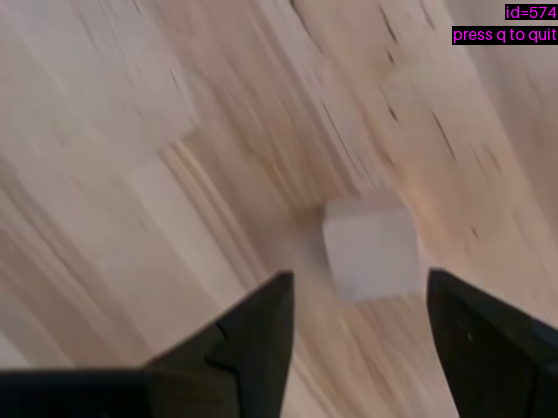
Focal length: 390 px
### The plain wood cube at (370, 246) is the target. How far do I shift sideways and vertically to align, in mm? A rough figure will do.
3 millimeters right and 3 millimeters up, roughly.

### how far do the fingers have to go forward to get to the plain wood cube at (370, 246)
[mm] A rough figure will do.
19 millimeters more.

